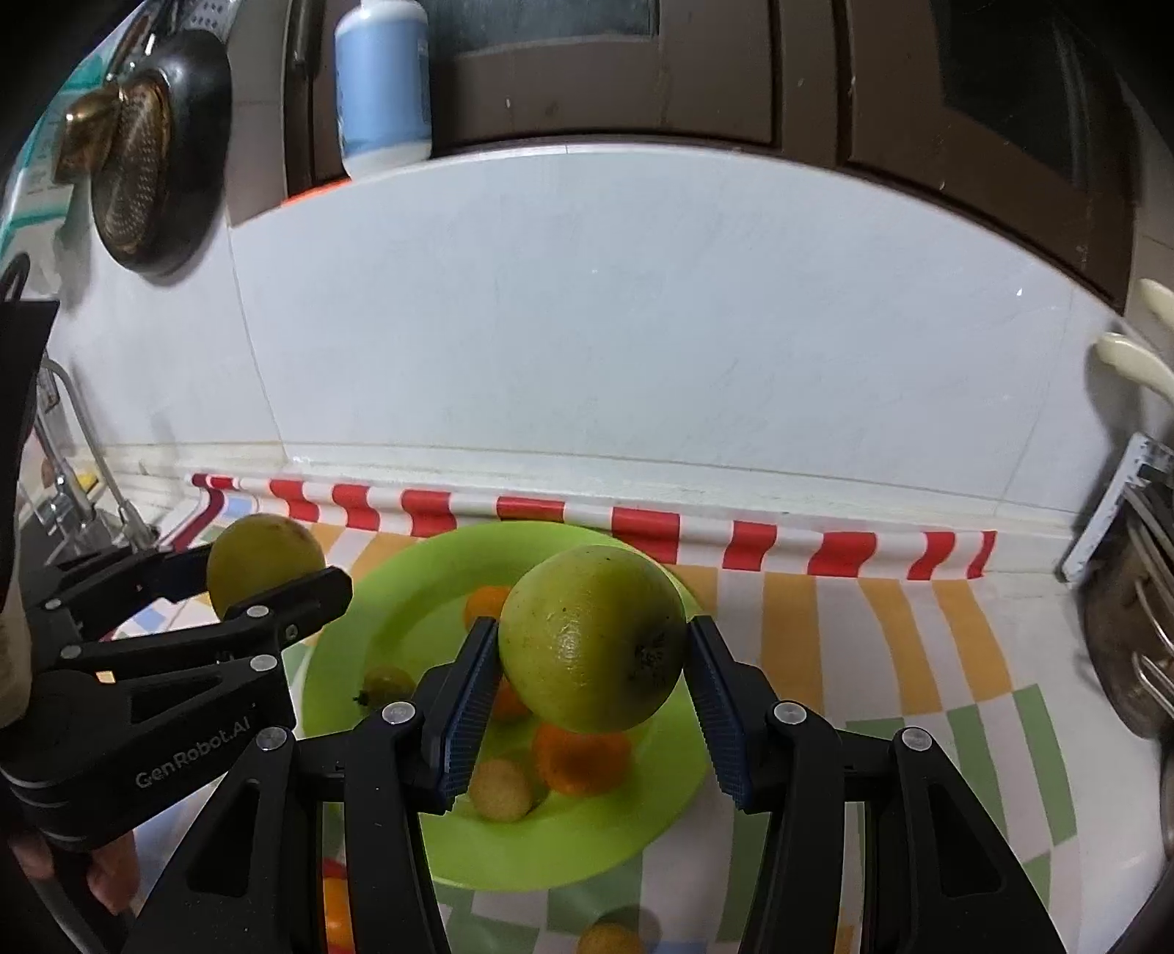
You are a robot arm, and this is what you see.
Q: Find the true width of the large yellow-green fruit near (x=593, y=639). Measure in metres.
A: Around 0.044 m across.
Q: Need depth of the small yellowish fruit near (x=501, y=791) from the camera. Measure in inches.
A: Around 6.0 in.
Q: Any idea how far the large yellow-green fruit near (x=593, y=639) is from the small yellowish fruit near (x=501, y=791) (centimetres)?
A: Around 11.4 cm.
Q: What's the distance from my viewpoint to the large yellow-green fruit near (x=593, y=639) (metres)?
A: Roughly 0.091 m.
